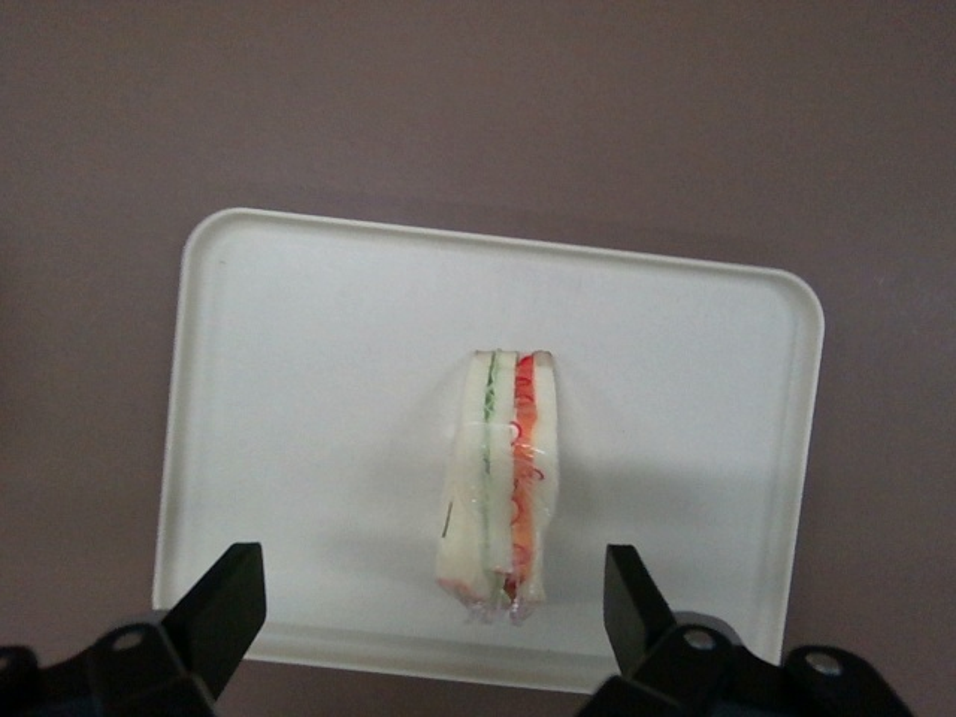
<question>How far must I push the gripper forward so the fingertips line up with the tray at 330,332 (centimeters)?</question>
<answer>18.3cm</answer>
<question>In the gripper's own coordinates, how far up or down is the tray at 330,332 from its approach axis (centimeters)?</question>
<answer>4.2cm up</answer>
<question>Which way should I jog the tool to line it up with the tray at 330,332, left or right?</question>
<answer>left</answer>
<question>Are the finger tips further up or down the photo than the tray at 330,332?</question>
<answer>down</answer>
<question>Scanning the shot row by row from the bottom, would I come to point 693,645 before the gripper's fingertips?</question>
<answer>yes</answer>
